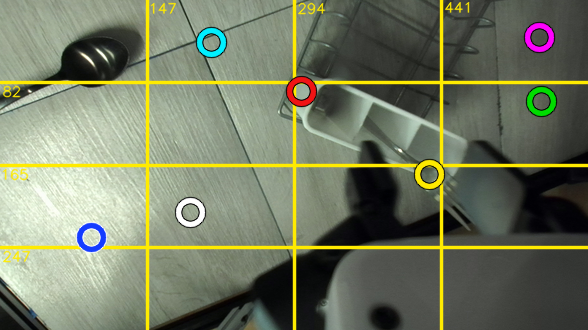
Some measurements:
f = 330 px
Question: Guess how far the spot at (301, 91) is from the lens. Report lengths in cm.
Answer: About 28.6 centimetres

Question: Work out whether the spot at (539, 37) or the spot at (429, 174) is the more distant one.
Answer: The spot at (539, 37)

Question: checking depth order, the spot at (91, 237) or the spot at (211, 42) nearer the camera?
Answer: The spot at (211, 42)

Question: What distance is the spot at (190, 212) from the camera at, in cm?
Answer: About 38.1 centimetres

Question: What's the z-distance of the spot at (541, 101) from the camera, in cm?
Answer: About 41.2 centimetres

